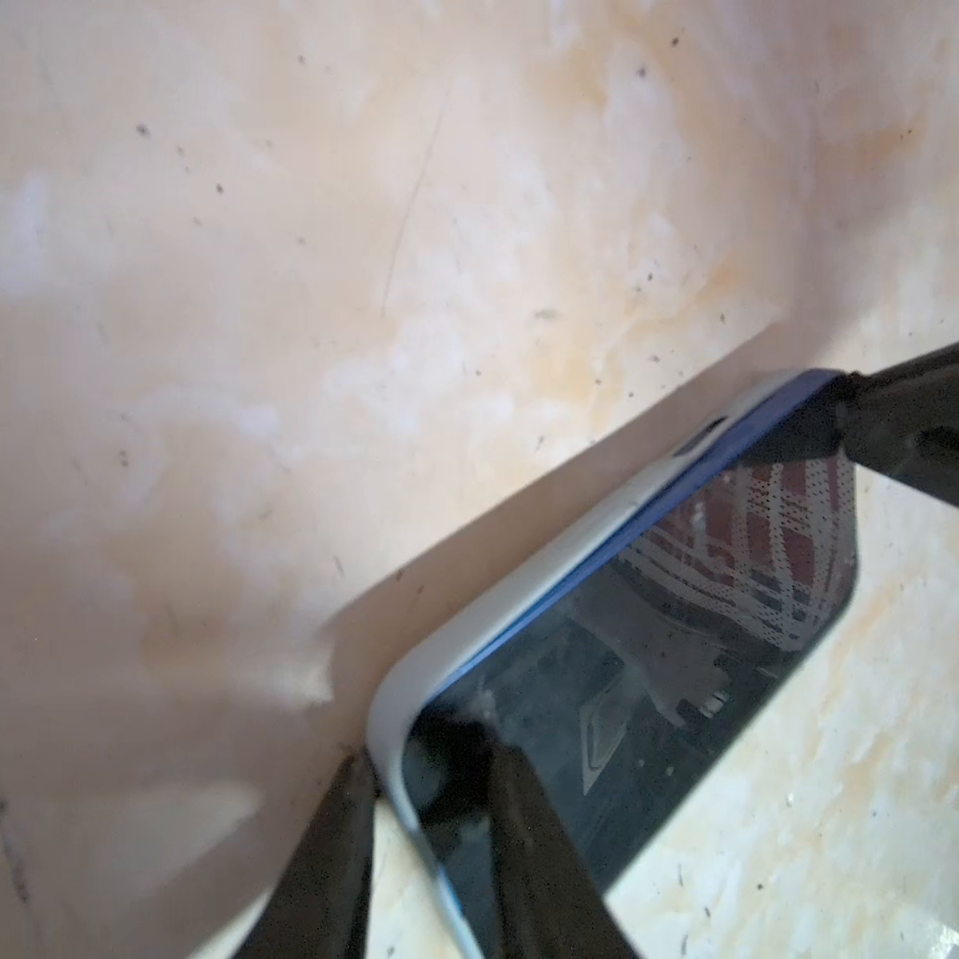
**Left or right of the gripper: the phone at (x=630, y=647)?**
Pretty sure it's right.

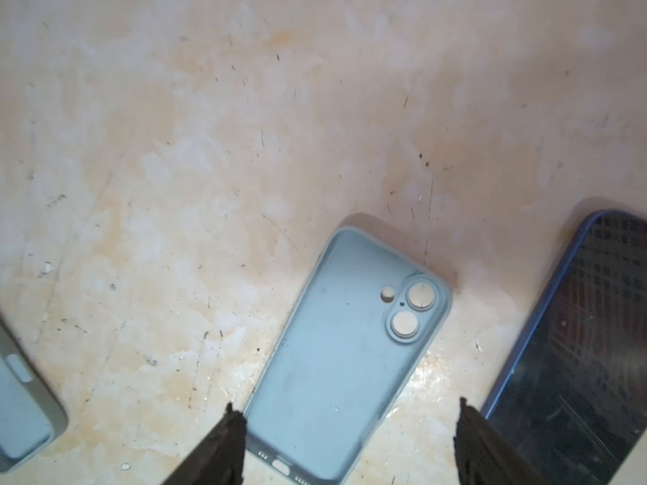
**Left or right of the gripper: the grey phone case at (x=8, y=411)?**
Pretty sure it's left.

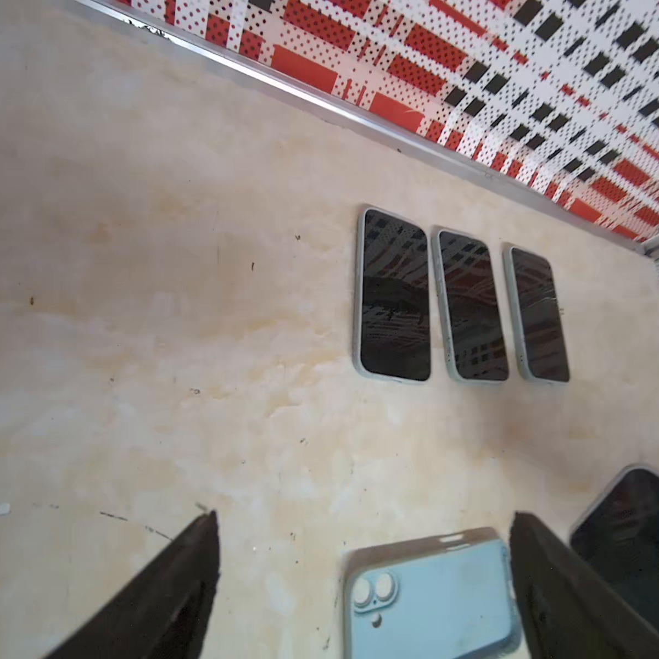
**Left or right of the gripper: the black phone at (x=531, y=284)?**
Pretty sure it's right.

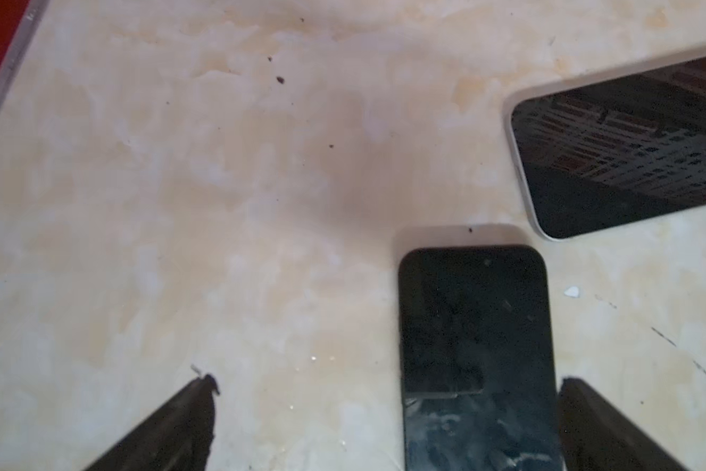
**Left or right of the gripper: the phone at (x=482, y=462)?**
Pretty sure it's right.

